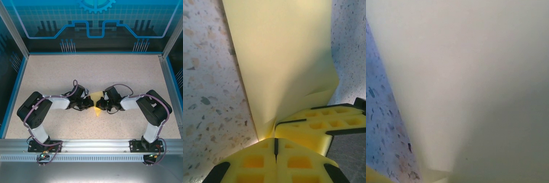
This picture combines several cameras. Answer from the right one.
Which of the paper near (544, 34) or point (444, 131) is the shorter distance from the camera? The paper near (544, 34), by the look of it.
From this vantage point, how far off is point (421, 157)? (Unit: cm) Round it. Roughly 10 centimetres.
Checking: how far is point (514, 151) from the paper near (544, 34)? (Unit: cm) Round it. Somewhere around 3 centimetres.
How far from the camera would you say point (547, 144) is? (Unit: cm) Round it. 6 centimetres from the camera.
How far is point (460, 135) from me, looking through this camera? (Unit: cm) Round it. 8 centimetres or so.
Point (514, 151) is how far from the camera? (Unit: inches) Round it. I'd estimate 3 inches.
